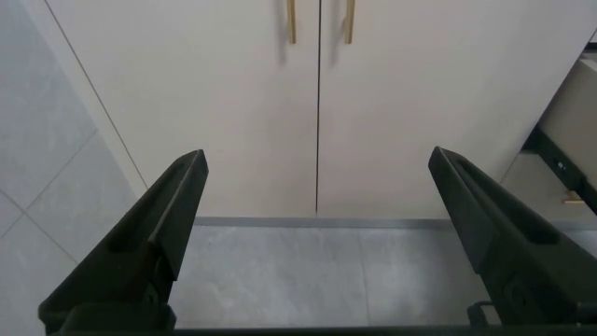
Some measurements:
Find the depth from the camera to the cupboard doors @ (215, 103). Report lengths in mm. 557
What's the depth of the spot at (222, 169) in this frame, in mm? 687
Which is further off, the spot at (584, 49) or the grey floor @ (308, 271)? grey floor @ (308, 271)
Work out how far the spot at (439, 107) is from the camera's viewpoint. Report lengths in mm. 541
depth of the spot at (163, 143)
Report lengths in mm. 636
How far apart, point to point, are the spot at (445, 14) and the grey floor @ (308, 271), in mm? 670
